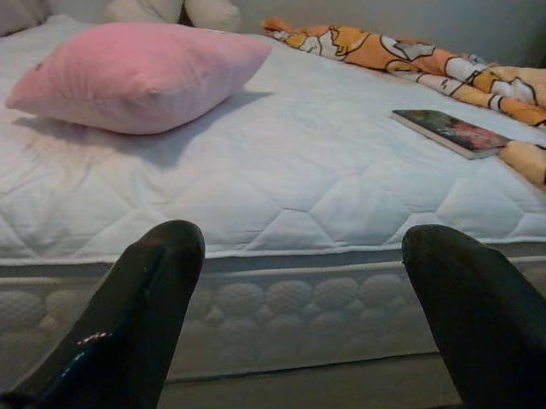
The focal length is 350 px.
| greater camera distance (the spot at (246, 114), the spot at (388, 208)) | spot at (246, 114) |
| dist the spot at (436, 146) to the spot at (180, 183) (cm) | 45.9 |
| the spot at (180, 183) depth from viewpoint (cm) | 46.7 |
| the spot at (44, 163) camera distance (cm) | 45.9 |
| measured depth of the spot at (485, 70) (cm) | 87.6 |
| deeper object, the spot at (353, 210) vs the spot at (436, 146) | spot at (436, 146) |
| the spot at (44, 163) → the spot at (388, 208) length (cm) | 47.2 |
